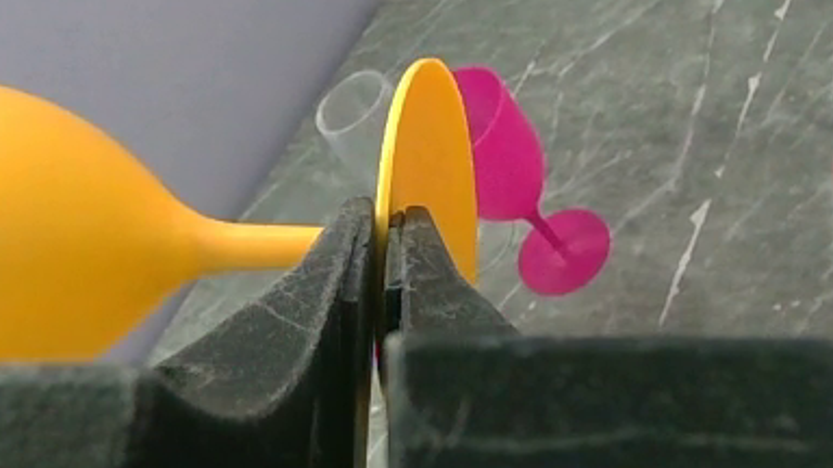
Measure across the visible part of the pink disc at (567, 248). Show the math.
Real size ≈ 7.4 cm
Opposite edges: (529, 288), (599, 217)
Apparent size = √((599 − 529)² + (288 − 217)²) = 100 px
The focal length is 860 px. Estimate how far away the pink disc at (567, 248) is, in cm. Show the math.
Depth = focal length × real size / apparent size = 860 × 7.4 / 100 = 63.6 cm
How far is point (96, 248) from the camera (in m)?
0.177
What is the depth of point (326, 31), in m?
1.032
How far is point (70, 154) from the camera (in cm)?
18.5
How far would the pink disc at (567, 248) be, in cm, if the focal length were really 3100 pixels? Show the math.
Depth = focal length × real size / apparent size = 3100 × 7.4 / 100 = 229.4 cm
